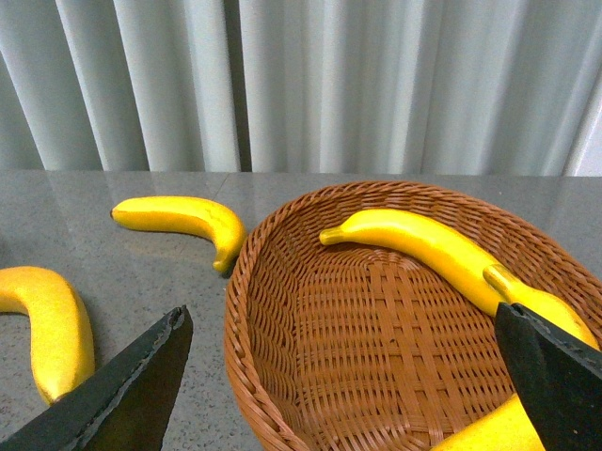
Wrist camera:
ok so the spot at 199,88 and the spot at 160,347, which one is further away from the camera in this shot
The spot at 199,88.
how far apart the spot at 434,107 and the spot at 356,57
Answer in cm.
Around 15.1 cm.
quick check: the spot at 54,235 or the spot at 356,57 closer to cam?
The spot at 54,235.
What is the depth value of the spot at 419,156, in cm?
Around 63.1 cm.
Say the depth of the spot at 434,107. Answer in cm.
Around 59.9 cm.
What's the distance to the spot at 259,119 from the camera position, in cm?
Around 58.9 cm.
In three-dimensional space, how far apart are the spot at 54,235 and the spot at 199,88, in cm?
Around 30.2 cm.
